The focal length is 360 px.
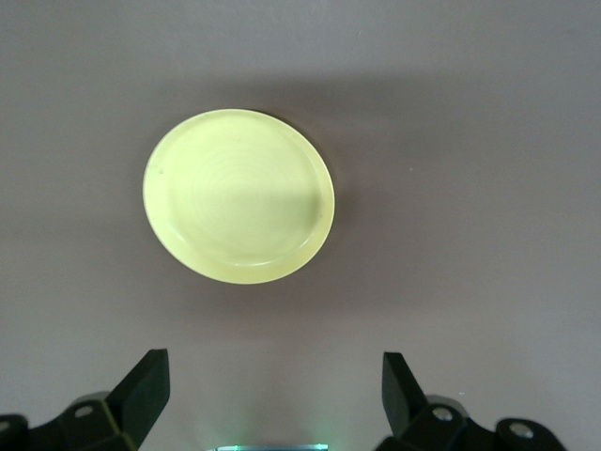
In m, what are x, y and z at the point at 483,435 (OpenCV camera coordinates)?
(0.051, 0.059, 0.101)

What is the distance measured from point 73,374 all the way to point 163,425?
0.148 metres

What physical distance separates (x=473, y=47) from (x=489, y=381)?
0.422 metres

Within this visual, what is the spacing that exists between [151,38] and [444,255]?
35.6 cm

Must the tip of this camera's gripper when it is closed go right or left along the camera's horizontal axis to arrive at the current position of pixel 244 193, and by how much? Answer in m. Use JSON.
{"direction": "left", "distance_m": 0.048}

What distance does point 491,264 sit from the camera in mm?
407

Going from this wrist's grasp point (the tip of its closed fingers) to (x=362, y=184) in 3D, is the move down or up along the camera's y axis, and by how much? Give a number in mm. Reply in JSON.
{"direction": "up", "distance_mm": 102}

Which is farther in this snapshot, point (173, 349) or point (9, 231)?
point (173, 349)

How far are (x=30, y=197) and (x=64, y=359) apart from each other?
230 mm

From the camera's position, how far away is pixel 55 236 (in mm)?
389

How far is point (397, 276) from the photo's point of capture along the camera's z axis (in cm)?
41.4

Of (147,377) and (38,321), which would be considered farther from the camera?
(38,321)

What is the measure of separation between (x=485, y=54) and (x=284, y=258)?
269 millimetres

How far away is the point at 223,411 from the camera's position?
0.518 meters

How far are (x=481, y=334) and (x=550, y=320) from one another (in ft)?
0.278

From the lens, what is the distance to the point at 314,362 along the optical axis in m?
0.474

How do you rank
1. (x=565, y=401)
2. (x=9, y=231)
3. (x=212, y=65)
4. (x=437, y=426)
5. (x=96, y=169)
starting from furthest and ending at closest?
(x=565, y=401) → (x=9, y=231) → (x=96, y=169) → (x=212, y=65) → (x=437, y=426)

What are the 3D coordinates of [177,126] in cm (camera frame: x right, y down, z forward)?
(-11.4, -9.1, 32.8)

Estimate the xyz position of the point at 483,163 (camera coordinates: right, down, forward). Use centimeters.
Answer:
(17.7, -6.3, 35.5)

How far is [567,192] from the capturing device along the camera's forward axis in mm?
369

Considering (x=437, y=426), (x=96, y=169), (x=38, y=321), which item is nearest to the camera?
(x=437, y=426)

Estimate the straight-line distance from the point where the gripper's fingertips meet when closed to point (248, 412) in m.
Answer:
0.416

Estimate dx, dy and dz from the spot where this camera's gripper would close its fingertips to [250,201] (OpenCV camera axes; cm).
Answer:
(-4.2, -8.6, 20.5)

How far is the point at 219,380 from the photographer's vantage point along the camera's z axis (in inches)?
19.25

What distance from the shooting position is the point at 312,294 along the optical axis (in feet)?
1.395

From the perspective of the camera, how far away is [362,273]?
412 millimetres
